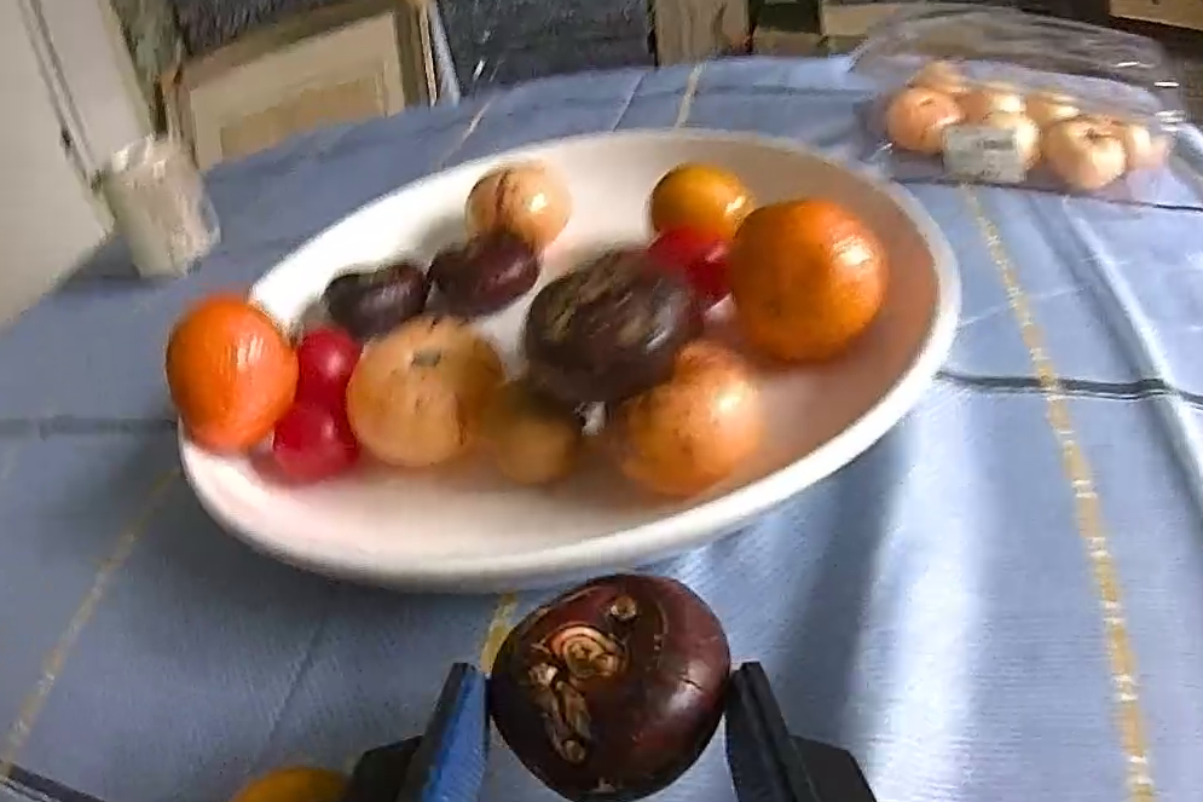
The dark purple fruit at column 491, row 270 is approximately 3.9 centimetres in width.
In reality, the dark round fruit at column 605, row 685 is 4.0 centimetres wide.
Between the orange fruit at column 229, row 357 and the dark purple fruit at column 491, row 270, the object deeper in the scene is the dark purple fruit.
